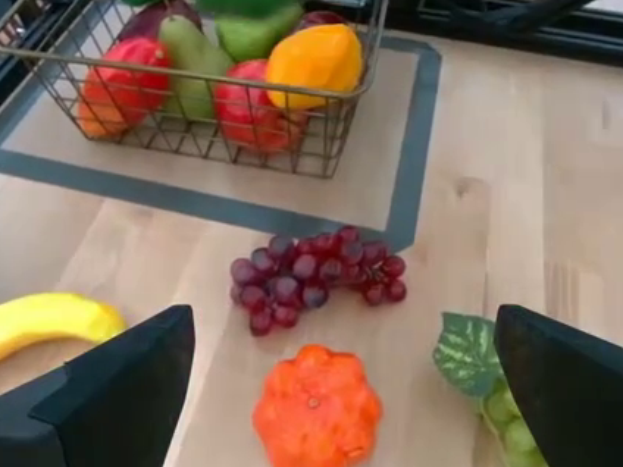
Horizontal alignment with the banana at <53, 315> requires moving which way, left or right? Return JSON.
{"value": "left"}
To point directly at the orange pumpkin at <318, 411>, which way does the arm need to shift in the wrist camera view, upward or downward? Return JSON.
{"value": "down"}
gripper pushed 0.3 meters where it points... still short of the banana at <53, 315>? Return JSON.
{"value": false}
Along the approach axis, how far is the orange pumpkin at <318, 411> ahead of the jaws, in m? A rough figure will do. Return JSON.
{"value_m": 0.12}
